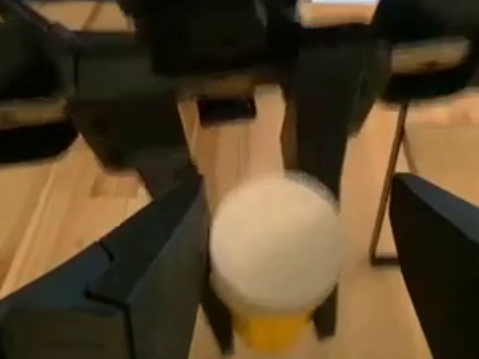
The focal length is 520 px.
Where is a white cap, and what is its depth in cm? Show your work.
Position in the image: (277, 243)
Edges: (277, 174), (277, 313)
Size in the image = 313 - 174 = 139 px
Actual size ≈ 2.8 cm
Depth = focal length * actual size / size in the image = 520 * 2.8 / 139 = 10.5 cm
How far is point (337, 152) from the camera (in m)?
0.16
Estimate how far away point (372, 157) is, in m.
0.51
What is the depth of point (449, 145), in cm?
31.0
